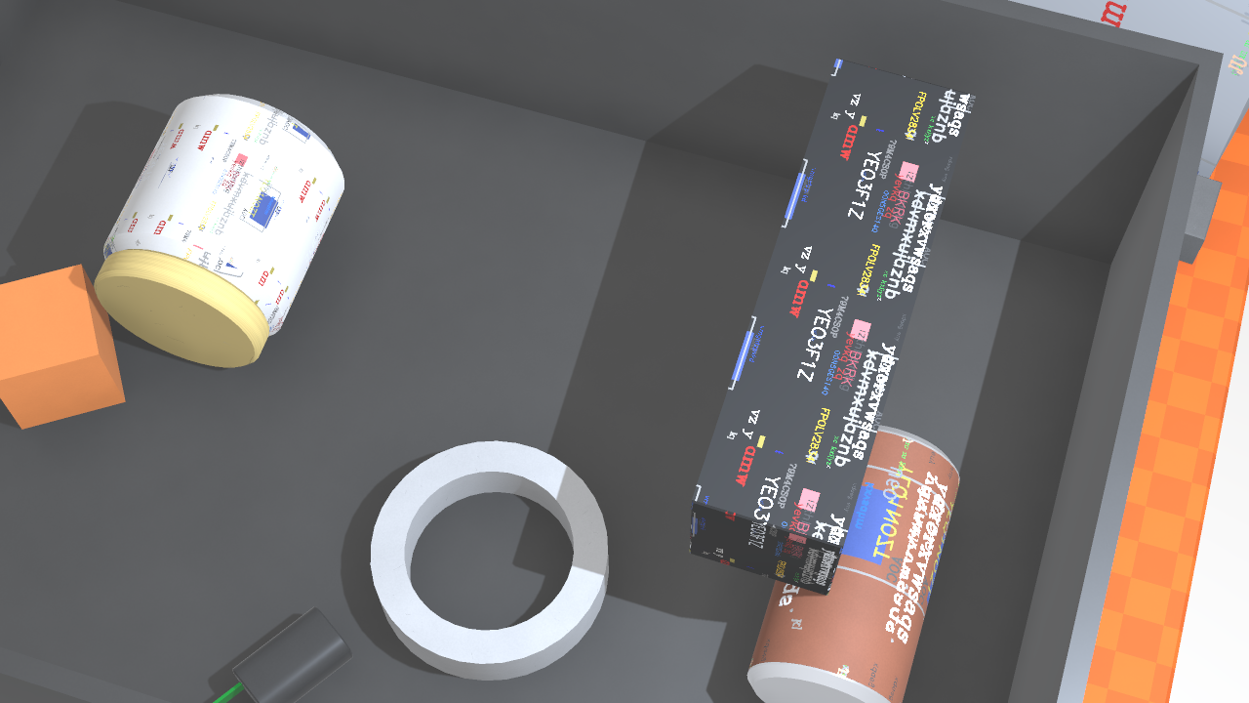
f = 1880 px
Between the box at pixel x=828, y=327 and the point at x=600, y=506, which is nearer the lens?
the box at pixel x=828, y=327
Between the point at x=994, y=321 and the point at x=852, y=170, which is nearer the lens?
the point at x=852, y=170
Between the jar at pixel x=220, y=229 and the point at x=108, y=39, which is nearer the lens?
the jar at pixel x=220, y=229
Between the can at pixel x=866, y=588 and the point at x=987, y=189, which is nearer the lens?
the can at pixel x=866, y=588
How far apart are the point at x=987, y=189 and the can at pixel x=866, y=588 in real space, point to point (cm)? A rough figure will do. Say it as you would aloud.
twenty-three centimetres
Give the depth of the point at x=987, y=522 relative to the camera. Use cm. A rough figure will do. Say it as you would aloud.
eighty-seven centimetres
